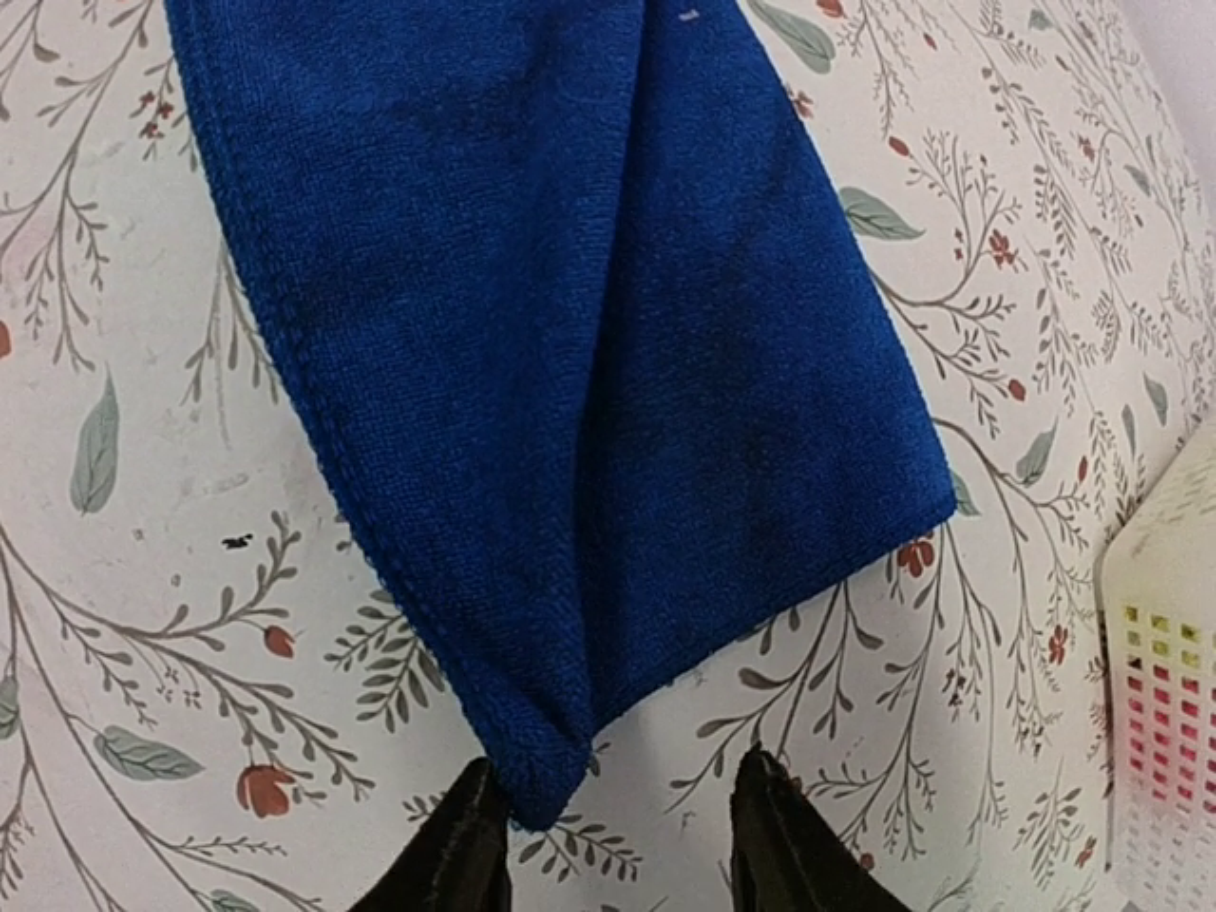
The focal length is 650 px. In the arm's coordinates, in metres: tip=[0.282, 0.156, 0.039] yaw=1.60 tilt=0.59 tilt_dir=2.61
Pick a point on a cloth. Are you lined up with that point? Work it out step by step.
Cloth: at (584, 346)
Going straight down, the gripper lands at: (581, 736)
Gap right in the image ≈ 0.002 m
Gap up in the image ≈ 0.072 m
Image right, in the arm's axes = (cos(yaw), sin(yaw)) = (cos(1.60), sin(1.60)) = (-0.029, 1.000)
Image up, in the arm's axes = (-sin(yaw), cos(yaw)) = (-1.000, -0.029)
Move = gap right × image right + gap up × image up = 0.002 × (-0.029, 1.000) + 0.072 × (-1.000, -0.029) = (-0.072, 0.000) m
New position = tip + move = (0.282, 0.156) + (-0.072, 0.000) = (0.210, 0.156) m
Distance to move = √((-0.072)² + 0.000²) = 0.072 m
Lined up (within 0.02 m)? 0.072 ≥ 0.02, so no
